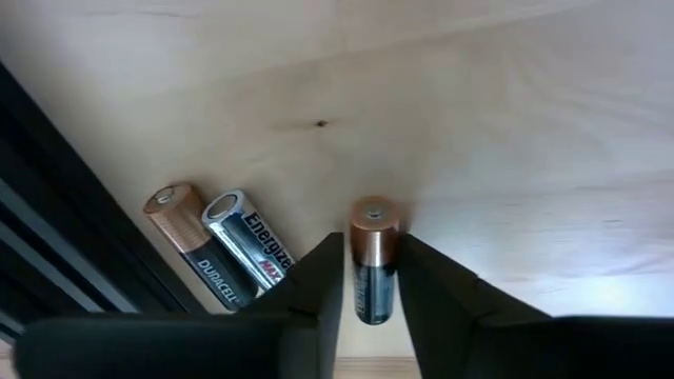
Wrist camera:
Query: At what distance from the camera does the point at 276,142 appear?
Result: 8.8 cm
Query: At what distance from the camera does the black frame rail seen at 63,200 appear?
Result: 9.0 cm
Query: At what distance from the camera does the point at 414,39 appear?
Result: 7.0 cm
Query: At what distance from the camera does the point at 368,114 appear?
Result: 8.1 cm
Query: At what distance from the camera does the copper-topped battery seen at 374,260 appear?
Result: 9.6 cm
Query: At what distance from the camera does the point at 595,281 appear?
Result: 11.7 cm
Query: Which is at less depth: the point at 379,85 or the point at 517,224?
Result: the point at 379,85
Query: Estimate, in the real 3D scene, the distance from the black frame rail seen at 63,200 to the copper-topped battery seen at 374,260.
Result: 8.5 cm
